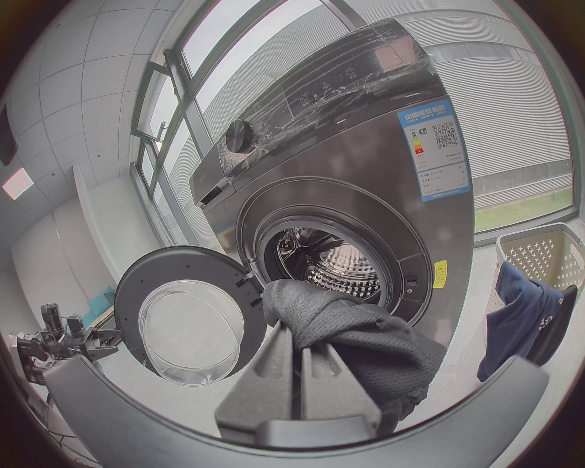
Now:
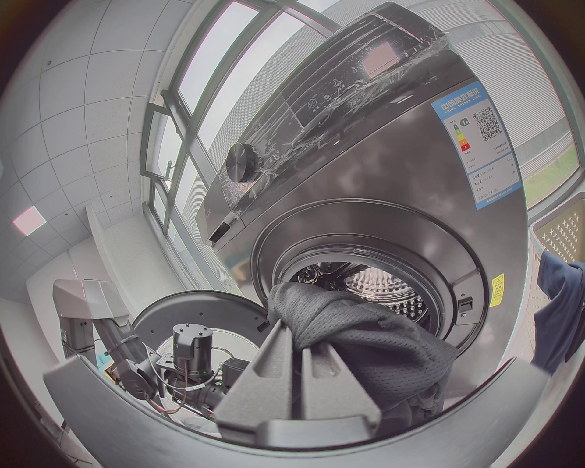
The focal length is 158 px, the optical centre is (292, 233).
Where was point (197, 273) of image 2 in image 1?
[180, 238]
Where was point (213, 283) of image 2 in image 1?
hidden
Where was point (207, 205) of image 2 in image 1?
[202, 170]
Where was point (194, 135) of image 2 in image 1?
[192, 97]
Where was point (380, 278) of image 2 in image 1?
[349, 256]
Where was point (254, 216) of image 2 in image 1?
[244, 183]
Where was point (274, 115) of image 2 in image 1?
[272, 101]
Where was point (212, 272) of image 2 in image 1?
[195, 238]
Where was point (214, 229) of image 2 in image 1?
[207, 192]
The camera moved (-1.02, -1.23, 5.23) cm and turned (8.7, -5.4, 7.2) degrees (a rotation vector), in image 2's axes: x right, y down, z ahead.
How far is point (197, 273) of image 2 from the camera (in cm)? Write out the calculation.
In image 1: (180, 238)
Lens distortion: too large to triangulate
Estimated depth ≈ 296.8 cm
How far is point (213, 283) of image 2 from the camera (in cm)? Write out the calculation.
In image 1: hidden, so can't triangulate
Estimated depth ≈ 248.5 cm
